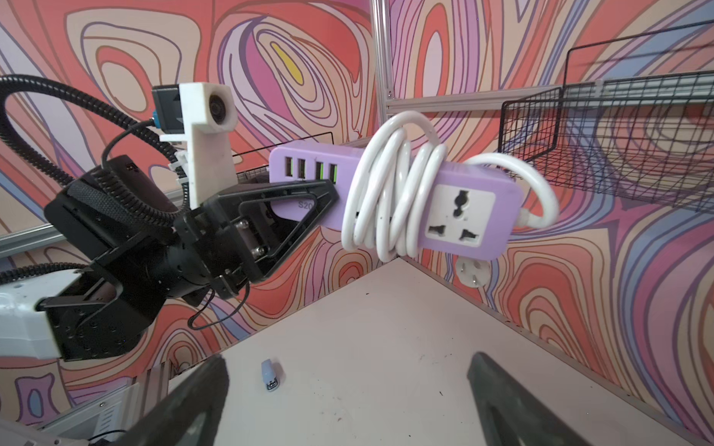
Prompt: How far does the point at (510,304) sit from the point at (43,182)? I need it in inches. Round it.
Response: ~38 in

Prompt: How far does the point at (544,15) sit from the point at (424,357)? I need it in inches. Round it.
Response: ~24 in

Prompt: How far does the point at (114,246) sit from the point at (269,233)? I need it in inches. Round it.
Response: ~5 in

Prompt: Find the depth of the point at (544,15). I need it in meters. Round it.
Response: ~0.43 m

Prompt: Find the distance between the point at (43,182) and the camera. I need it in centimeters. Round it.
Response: ~43 cm

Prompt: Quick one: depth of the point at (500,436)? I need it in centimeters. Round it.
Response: ~8 cm

